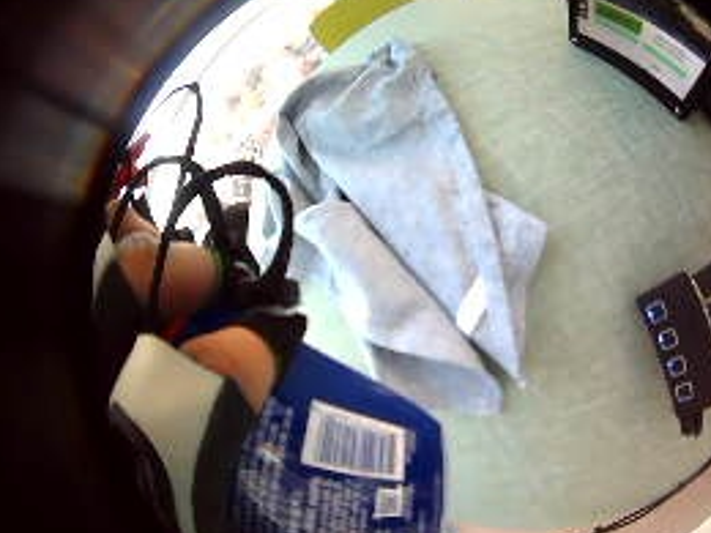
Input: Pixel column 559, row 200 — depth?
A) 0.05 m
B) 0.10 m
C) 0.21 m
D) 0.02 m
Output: B
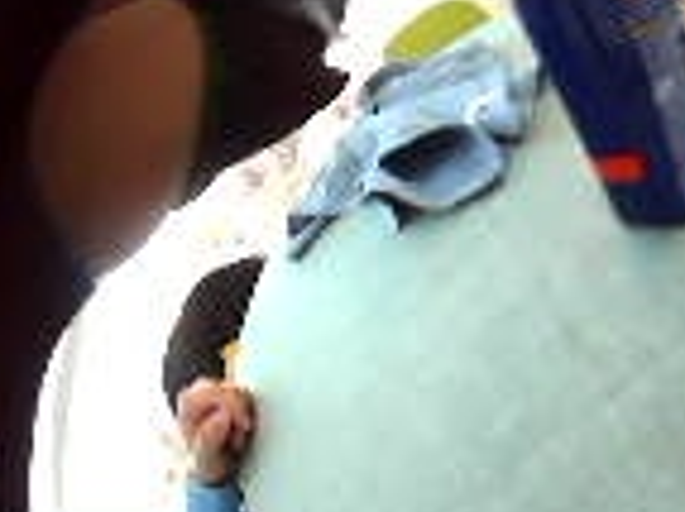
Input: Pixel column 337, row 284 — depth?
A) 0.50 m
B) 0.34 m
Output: B
